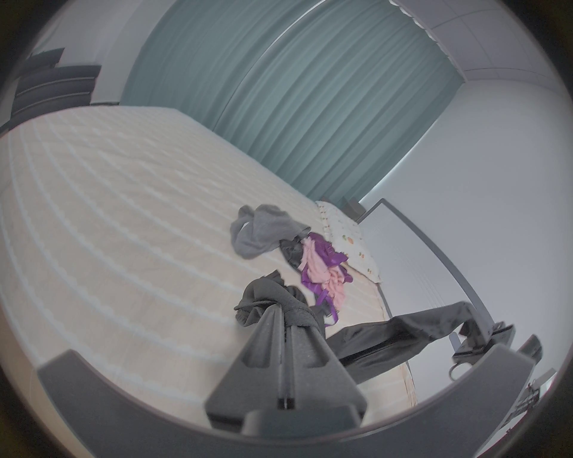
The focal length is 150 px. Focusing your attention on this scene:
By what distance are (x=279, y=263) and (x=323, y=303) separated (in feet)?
0.637

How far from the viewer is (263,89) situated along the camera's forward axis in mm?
1111

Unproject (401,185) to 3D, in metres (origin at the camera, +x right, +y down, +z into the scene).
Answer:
(1.051, -0.396, 1.174)

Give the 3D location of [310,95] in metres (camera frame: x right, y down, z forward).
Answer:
(0.224, -1.211, 1.121)

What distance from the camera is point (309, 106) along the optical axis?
1.177 m

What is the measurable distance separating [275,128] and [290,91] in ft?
1.250

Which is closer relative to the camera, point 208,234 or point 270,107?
point 208,234

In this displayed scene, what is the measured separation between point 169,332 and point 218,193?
471 millimetres

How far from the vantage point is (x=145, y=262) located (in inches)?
9.07

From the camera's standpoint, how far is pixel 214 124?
1285 millimetres

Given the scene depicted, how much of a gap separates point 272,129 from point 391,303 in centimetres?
166.6

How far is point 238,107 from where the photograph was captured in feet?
3.946

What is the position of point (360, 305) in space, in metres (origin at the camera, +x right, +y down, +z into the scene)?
(0.336, 0.346, 0.615)

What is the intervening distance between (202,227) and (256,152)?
1301 mm

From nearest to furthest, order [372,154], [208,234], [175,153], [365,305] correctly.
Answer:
[208,234]
[175,153]
[365,305]
[372,154]

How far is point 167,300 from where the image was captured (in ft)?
0.713

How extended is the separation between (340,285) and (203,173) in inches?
27.34

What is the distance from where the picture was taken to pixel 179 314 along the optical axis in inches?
8.52

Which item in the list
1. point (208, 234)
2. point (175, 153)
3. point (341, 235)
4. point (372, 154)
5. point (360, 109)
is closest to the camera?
point (208, 234)

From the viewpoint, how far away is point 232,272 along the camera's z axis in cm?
35.8

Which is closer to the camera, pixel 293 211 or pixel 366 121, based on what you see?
pixel 293 211

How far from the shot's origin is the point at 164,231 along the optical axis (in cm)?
30.1

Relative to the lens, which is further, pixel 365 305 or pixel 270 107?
pixel 270 107
